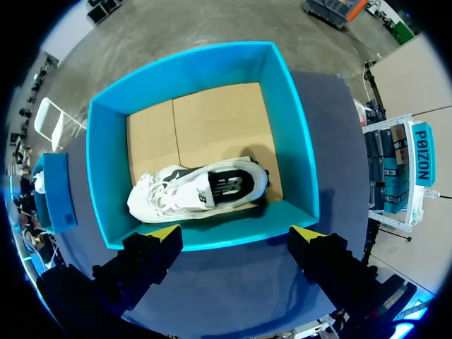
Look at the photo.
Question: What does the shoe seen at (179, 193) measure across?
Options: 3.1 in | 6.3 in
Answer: 3.1 in

